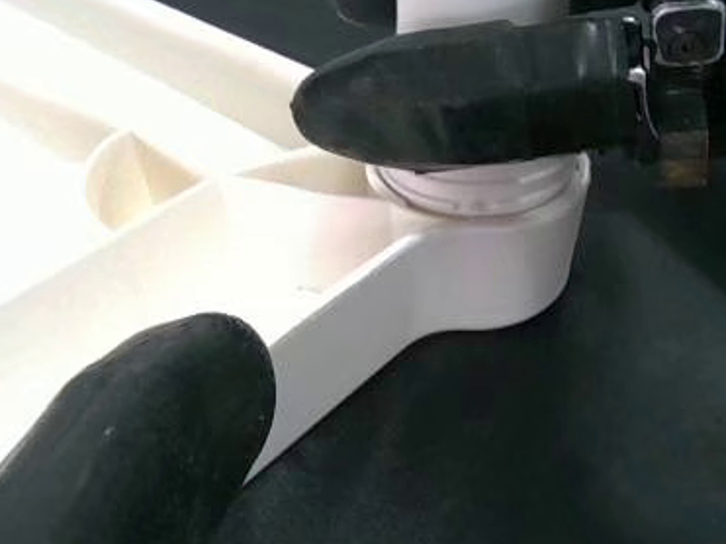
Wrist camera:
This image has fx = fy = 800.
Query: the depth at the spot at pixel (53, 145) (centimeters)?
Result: 24.0 cm
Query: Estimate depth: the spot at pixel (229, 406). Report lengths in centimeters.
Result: 8.6 cm
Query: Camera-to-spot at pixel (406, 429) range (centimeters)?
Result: 17.1 cm
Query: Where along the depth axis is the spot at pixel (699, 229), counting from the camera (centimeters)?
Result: 21.4 cm
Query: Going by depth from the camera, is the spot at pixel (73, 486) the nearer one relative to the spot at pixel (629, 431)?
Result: yes
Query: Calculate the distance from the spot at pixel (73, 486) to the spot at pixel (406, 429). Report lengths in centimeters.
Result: 11.4 cm
